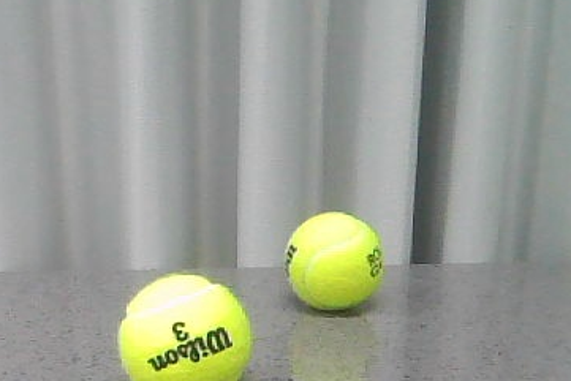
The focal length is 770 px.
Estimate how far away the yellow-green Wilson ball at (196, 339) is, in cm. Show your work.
Physical size ≈ 6.8 cm
Endpoints: (119, 339), (253, 339)
Apparent size = 253 - 119 = 134 px
Depth = focal length · physical size / apparent size = 770 · 6.8 / 134 = 39.1 cm
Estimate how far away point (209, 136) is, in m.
0.669
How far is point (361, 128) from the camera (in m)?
0.652
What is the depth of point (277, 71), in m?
0.632
